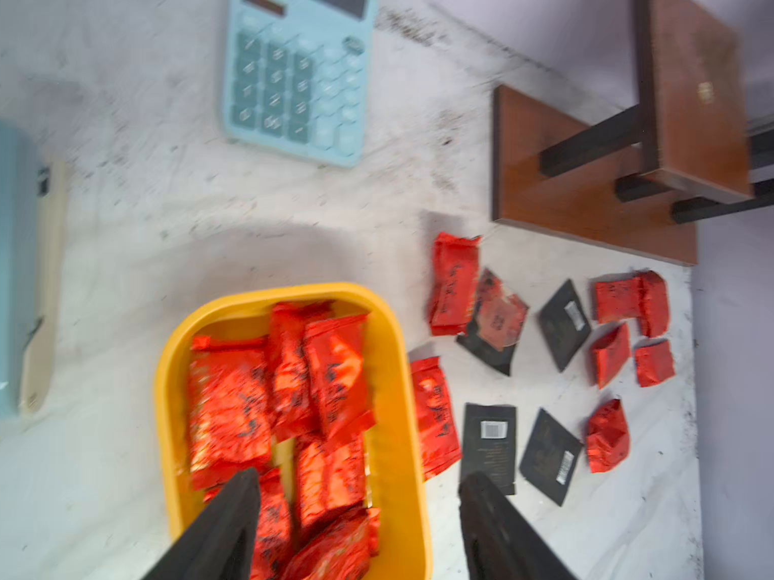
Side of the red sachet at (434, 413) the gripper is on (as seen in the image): left
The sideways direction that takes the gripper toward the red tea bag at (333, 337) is left.
